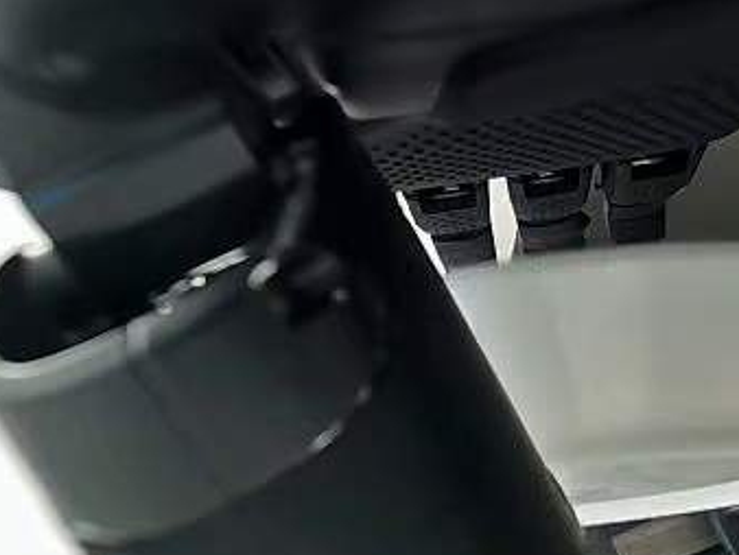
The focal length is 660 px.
Seen from the camera, the spot at x=628, y=313 lies at a depth of 4.3 in.
Of the spot at x=272, y=189 and the spot at x=611, y=119, the one farther from the camera is the spot at x=611, y=119.
From where the picture was taken, the spot at x=562, y=551 is about 2.5 in away.
From the viewpoint of this photo, the spot at x=392, y=64 is 2.3 in away.
